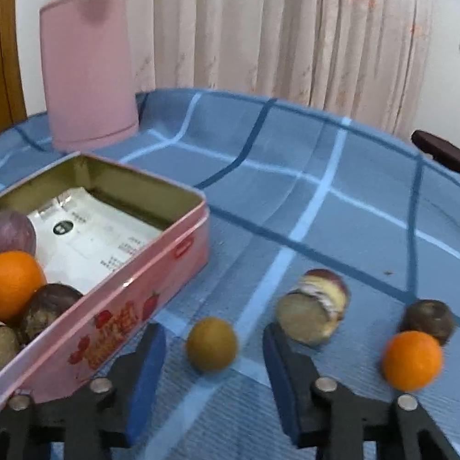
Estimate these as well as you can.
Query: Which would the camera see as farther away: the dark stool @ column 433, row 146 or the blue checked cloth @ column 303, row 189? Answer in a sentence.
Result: Between the dark stool @ column 433, row 146 and the blue checked cloth @ column 303, row 189, the one lying at greater depth is the dark stool.
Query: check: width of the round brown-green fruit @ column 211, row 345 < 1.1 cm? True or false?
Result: False.
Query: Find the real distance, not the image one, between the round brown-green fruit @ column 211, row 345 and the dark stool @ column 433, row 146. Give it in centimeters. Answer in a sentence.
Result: The distance separating the round brown-green fruit @ column 211, row 345 and the dark stool @ column 433, row 146 is roughly 202.5 cm.
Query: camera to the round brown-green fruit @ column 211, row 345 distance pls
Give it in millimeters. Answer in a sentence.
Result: The round brown-green fruit @ column 211, row 345 has a depth from the camera of 128 mm.
